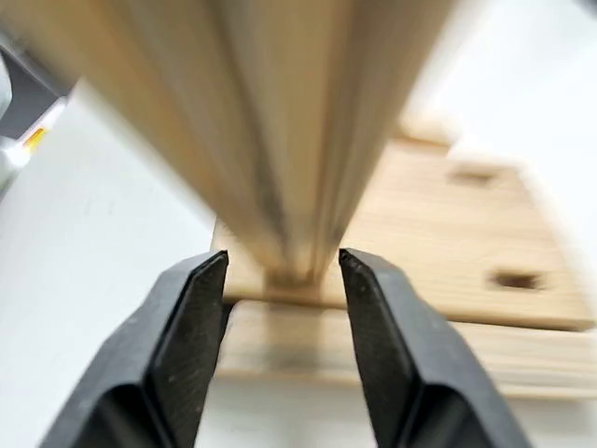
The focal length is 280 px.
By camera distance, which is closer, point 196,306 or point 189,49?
point 189,49

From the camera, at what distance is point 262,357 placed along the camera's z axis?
0.12 m

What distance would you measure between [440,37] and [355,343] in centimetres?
7.2

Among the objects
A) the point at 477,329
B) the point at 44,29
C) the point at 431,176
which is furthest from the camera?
the point at 431,176

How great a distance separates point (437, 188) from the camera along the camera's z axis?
6.44 inches

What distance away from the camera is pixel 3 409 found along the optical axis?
0.415 ft

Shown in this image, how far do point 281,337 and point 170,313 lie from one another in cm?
6.4

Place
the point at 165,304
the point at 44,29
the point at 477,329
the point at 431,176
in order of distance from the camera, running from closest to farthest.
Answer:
the point at 44,29 < the point at 165,304 < the point at 477,329 < the point at 431,176

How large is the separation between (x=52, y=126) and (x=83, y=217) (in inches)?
3.98

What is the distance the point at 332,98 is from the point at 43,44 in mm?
40

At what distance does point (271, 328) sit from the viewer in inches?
4.68

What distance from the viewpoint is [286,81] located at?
0.04 metres

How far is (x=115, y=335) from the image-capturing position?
0.06 m

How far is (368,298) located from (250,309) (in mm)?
64

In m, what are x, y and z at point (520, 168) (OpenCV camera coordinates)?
(0.148, -0.047, 0.185)

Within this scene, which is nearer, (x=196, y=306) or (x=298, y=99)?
(x=298, y=99)

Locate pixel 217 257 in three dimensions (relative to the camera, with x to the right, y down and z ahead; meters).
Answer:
(-0.024, 0.005, 0.089)

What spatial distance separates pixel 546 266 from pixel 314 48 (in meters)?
0.17

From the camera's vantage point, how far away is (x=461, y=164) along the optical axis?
179 millimetres

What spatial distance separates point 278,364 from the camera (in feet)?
0.38

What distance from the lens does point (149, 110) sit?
4.6cm

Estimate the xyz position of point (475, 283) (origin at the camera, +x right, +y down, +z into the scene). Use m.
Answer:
(0.084, 0.020, 0.130)

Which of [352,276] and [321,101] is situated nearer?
[321,101]
